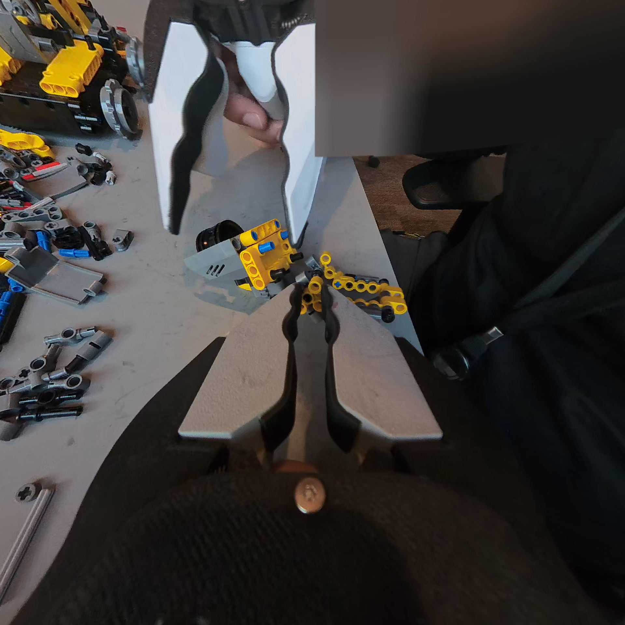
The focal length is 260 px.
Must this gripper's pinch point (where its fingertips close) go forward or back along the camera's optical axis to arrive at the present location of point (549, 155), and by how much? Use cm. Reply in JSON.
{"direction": "forward", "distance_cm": 2.4}

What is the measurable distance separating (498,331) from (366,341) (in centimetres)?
14.1

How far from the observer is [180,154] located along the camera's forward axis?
140mm

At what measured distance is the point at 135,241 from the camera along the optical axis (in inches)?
7.51

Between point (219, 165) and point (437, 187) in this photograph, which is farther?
point (437, 187)

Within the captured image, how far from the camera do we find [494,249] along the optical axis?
0.211 meters

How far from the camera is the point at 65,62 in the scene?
0.206 m

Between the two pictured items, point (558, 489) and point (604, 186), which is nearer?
point (604, 186)

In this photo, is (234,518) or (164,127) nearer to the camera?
(234,518)

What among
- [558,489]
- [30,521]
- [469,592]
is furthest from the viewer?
[558,489]

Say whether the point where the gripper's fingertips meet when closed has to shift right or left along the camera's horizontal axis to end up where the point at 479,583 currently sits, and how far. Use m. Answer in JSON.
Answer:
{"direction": "right", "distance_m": 0.026}

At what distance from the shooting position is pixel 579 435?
156mm

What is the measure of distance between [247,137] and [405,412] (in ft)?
0.990

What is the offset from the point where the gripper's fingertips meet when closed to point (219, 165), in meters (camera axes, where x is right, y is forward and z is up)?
(-0.065, 0.032, 0.088)

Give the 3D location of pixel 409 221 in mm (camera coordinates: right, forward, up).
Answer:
(473, 1280, 446)

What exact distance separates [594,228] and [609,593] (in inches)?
10.09

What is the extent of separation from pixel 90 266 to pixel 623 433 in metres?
0.335

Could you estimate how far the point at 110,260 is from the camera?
181 mm

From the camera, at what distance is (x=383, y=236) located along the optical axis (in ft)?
1.206

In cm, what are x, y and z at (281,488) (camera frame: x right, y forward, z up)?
(-0.6, 5.1, -3.4)

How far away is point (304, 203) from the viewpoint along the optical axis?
134 mm

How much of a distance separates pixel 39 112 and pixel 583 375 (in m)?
0.418

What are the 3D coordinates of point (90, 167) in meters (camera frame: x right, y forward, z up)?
(-0.176, 0.207, 0.115)

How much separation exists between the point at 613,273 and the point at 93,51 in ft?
1.329

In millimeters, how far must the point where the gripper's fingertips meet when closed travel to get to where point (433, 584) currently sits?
127

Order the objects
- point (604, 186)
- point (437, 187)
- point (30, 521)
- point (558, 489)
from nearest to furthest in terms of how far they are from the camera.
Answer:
point (30, 521) < point (604, 186) < point (558, 489) < point (437, 187)

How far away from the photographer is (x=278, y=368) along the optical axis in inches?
3.23
